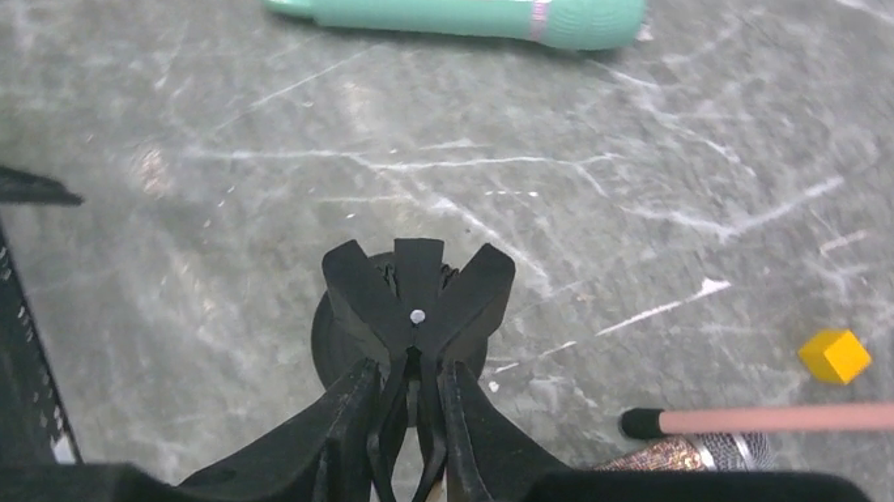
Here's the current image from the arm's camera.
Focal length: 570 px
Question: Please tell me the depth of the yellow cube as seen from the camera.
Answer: approx. 14.2 inches

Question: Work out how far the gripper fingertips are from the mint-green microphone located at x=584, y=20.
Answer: approx. 11.3 inches

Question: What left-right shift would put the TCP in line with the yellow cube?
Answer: right 10.4 inches

